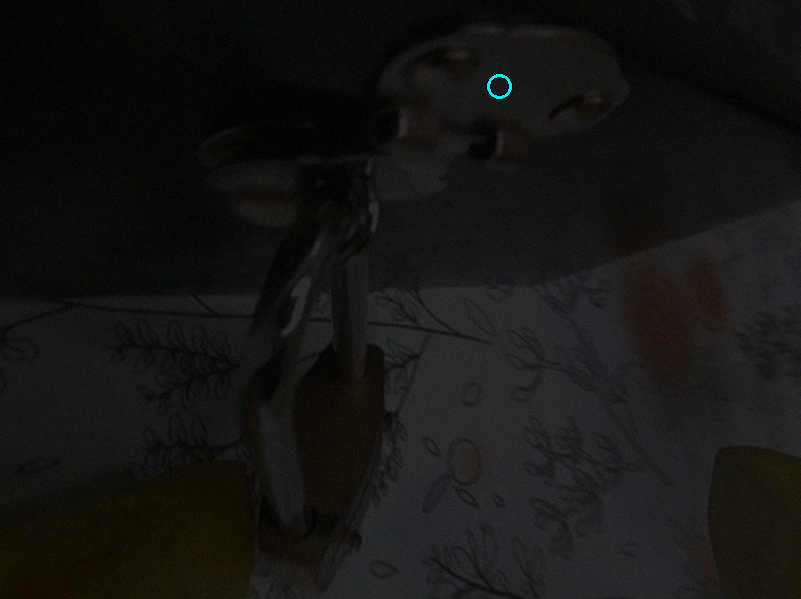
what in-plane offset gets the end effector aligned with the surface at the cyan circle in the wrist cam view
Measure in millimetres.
Right 1 mm, up 57 mm.
